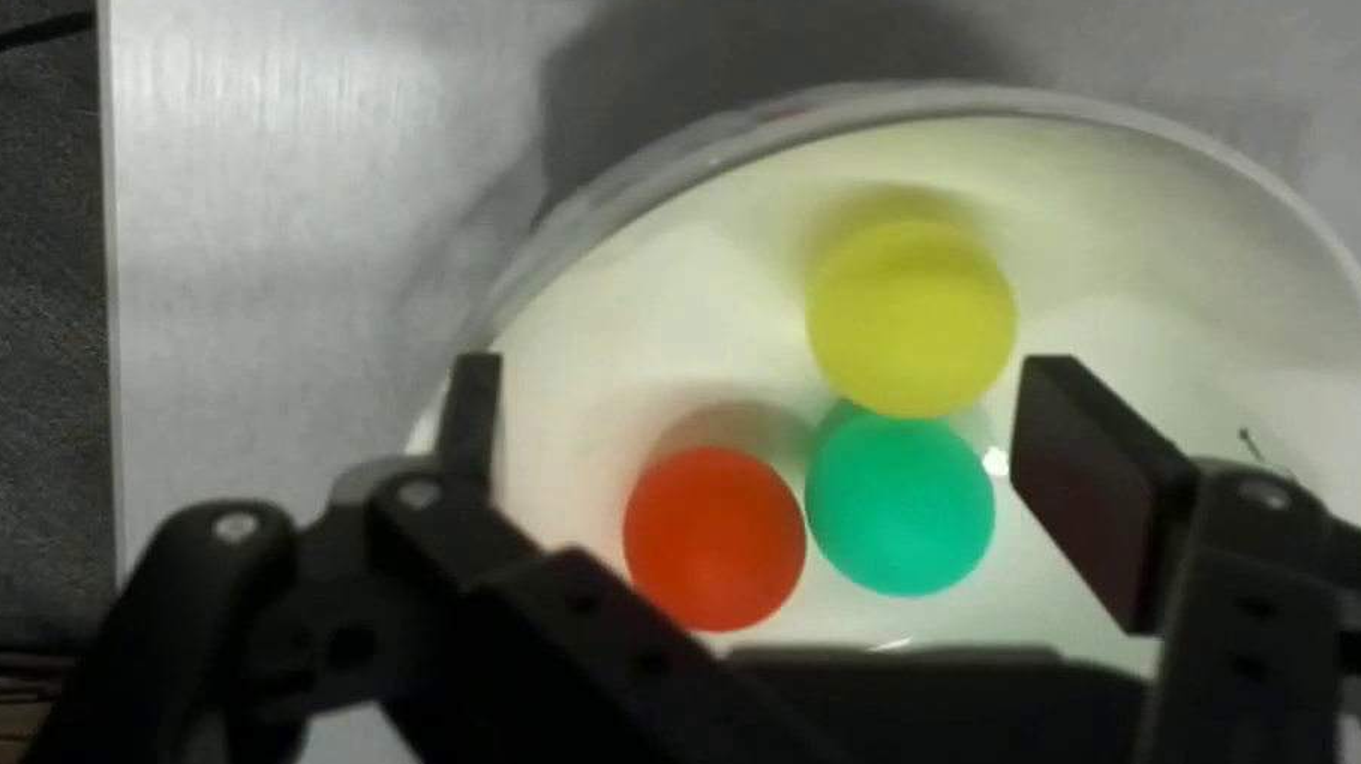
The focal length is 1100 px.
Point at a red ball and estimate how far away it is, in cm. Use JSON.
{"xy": [711, 526], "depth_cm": 21.9}
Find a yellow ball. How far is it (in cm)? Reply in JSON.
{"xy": [910, 298], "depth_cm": 20.5}
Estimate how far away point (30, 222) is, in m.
1.099
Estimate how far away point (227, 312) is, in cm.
24.1
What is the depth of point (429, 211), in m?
0.235
